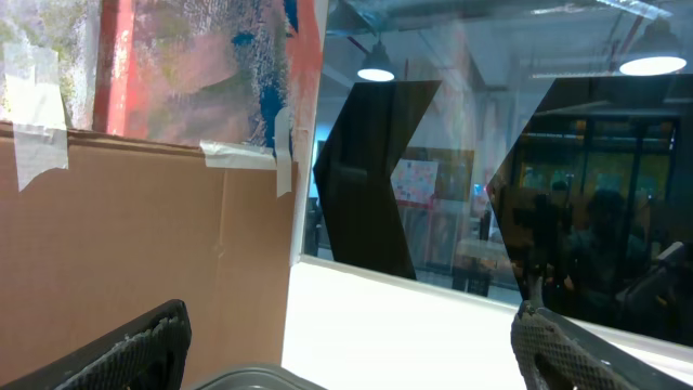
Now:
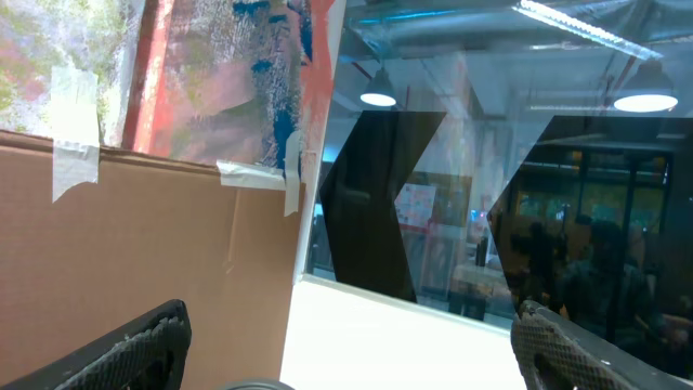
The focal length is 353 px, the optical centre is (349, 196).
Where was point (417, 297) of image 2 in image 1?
[417, 275]
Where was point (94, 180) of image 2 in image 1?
[64, 166]
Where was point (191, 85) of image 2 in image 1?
[165, 60]
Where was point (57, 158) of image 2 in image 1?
[20, 144]
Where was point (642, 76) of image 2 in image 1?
[649, 37]
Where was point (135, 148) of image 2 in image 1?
[109, 131]
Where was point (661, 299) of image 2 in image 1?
[665, 266]
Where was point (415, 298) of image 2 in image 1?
[415, 276]
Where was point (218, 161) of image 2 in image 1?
[201, 142]
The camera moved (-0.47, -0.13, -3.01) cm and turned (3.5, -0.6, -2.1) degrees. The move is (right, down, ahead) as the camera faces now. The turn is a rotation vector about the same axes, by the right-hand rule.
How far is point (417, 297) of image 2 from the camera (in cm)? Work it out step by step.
In image 1: (417, 275)
Lens distortion: small
With the camera's turn undone = (417, 275) rotated by (-3.5, 0.6, 2.1) degrees = (419, 301)
Shift in y = 301 - 297 = 4 px, too small to triangulate
Depth ≈ 76.3 cm
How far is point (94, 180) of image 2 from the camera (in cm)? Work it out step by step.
In image 1: (64, 166)
Lens distortion: small
With the camera's turn undone = (64, 166) rotated by (-3.5, 0.6, 2.1) degrees = (72, 178)
Shift in x = 72 - 94 = -22 px
Pixels from centre = 72 - 349 = -277 px
Depth = (focal length * move right - pixels from centre * move ahead) / shift = (353 * (-0.47) - (-277) * (-3.01)) / (-22) = (-165.91 - 833.77) / (-22) = -999.68 / (-22) = 45.4 cm
